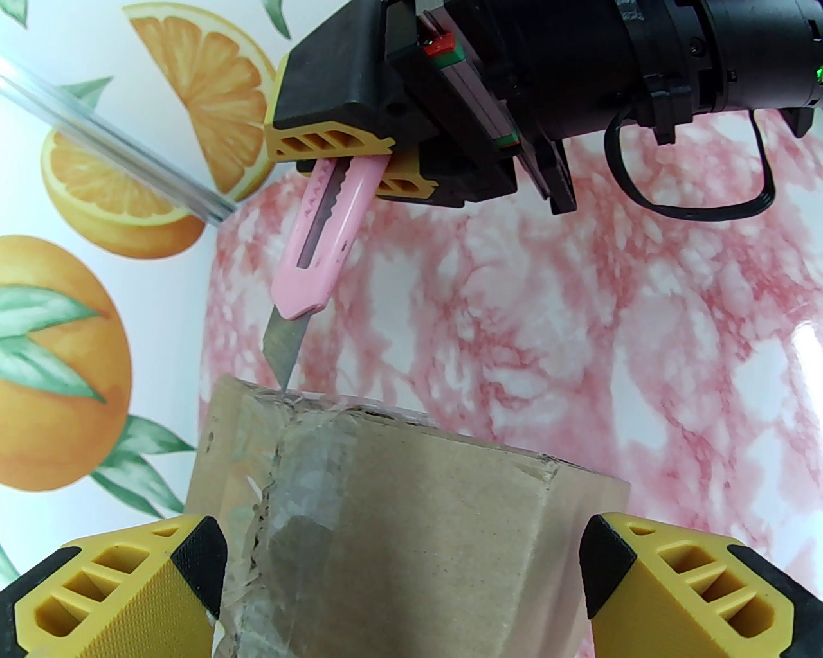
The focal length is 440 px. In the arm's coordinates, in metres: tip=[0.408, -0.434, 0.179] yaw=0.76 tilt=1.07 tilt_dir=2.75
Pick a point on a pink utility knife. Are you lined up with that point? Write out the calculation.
Pink utility knife: at (341, 190)
Where the gripper would land, going straight down: (556, 518)
Error right in the image ~ -0.007 m
Error up in the image ~ 0.098 m
Image right, in the arm's axes = (cos(yaw), sin(yaw)) = (cos(0.76), sin(0.76)) = (0.725, 0.689)
Image up, in the arm's axes = (-sin(yaw), cos(yaw)) = (-0.689, 0.725)
Move = error right * image right + error up * image up = -0.007 * (0.725, 0.689) + 0.098 * (-0.689, 0.725) = (-0.073, 0.066) m
Target = tip + move = (0.408, -0.434) + (-0.073, 0.066) = (0.335, -0.368) m
Distance to move = sqrt((-0.073)**2 + 0.066**2) = 0.098 m
Lined up (within 0.02 m)? 0.098 >= 0.02, so no
